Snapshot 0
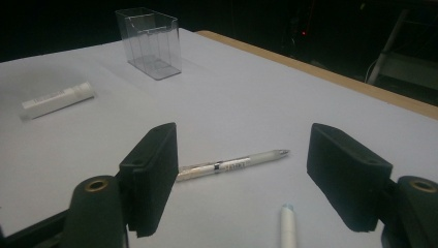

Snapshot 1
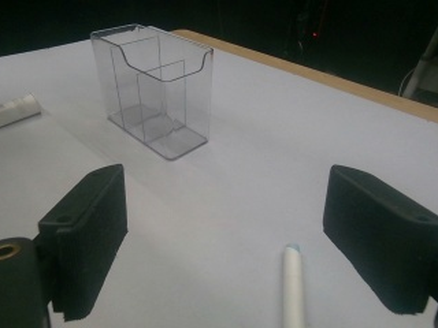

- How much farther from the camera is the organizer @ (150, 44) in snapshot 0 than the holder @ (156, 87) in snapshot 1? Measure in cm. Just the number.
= 14.0
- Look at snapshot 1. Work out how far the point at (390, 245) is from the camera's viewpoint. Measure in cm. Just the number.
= 7.3
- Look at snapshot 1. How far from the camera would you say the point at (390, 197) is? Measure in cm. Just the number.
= 7.7
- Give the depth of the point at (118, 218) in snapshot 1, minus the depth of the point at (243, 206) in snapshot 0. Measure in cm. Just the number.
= -13.0
